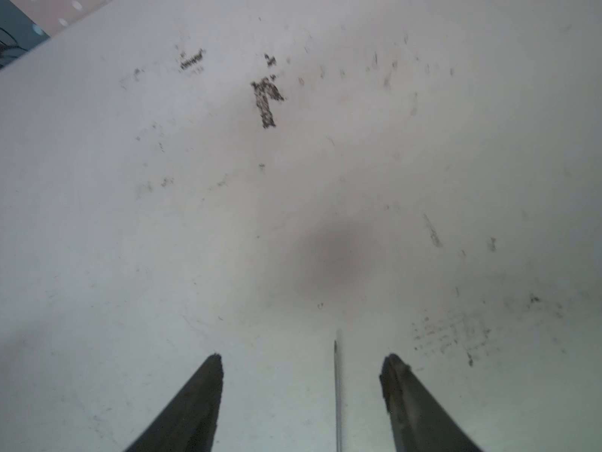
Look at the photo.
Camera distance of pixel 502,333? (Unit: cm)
14.1 centimeters.
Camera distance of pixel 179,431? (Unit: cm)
6.4 centimeters.
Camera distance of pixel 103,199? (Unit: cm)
22.7 centimeters.
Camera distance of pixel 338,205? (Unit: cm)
17.8 centimeters.
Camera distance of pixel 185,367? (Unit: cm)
17.7 centimeters.
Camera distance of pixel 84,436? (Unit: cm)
18.3 centimeters.
